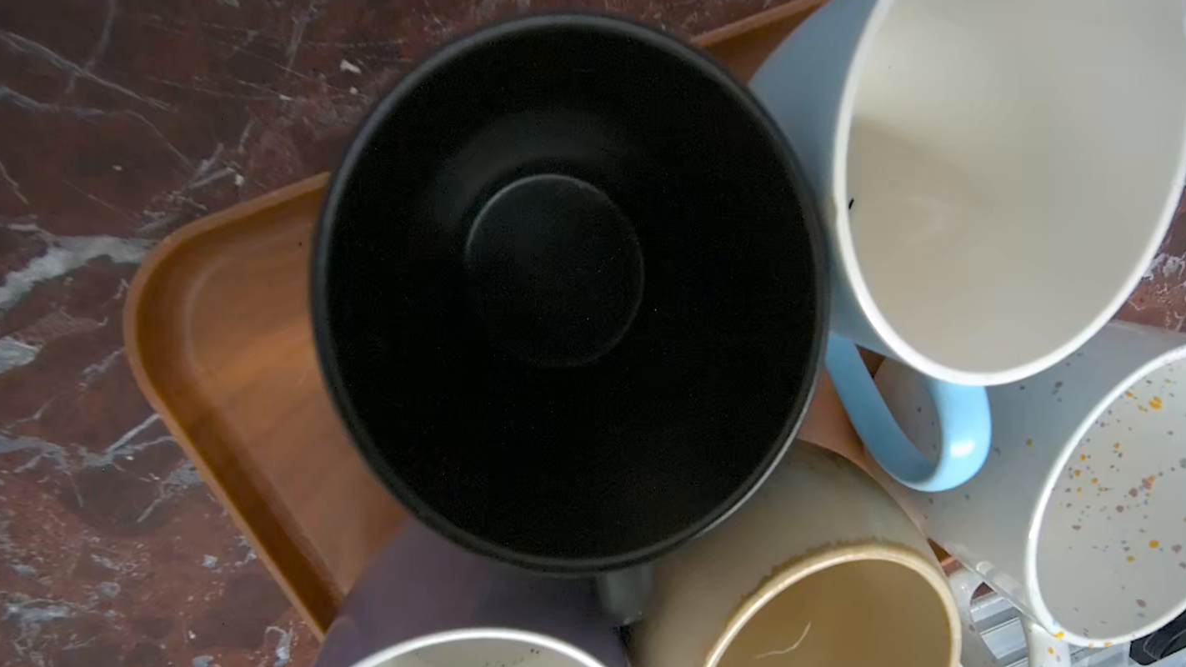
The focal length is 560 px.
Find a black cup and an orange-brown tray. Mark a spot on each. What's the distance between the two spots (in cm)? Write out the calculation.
Black cup: at (572, 300), depth ≈ 17.8 cm
Orange-brown tray: at (217, 307), depth ≈ 16.8 cm
Difference across the image ≈ 10.5 cm
Depth difference = 17.8 - 16.8 = 1.0 cm
Straight-line distance = √(difference across the image² + depth difference²) = √(10.5² + 1.0²) = 10.5 cm
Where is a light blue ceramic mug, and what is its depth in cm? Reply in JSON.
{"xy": [983, 95], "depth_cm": 14.0}
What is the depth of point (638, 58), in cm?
9.4
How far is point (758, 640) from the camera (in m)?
0.20
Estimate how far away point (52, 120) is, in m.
0.15
